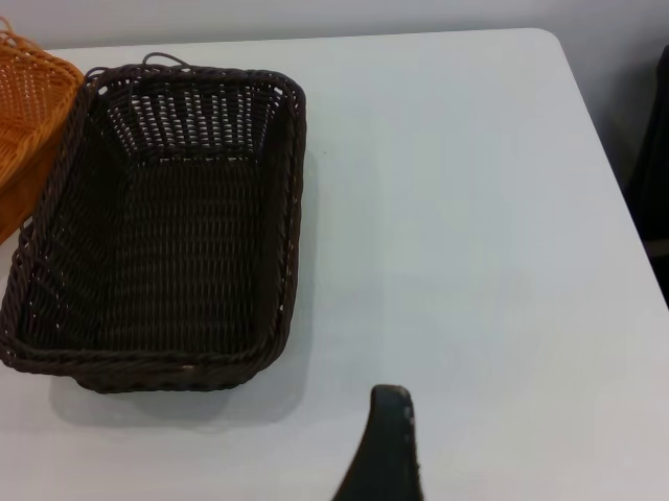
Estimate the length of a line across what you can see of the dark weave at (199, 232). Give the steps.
Actual span ≈ 19.6 cm
Endpoints: (31, 222), (298, 238)
Span in the image = √((298 - 31)² + (238 - 222)²) = 267 px
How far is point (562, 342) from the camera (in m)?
0.50
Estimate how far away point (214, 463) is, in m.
0.46
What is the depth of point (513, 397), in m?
0.48
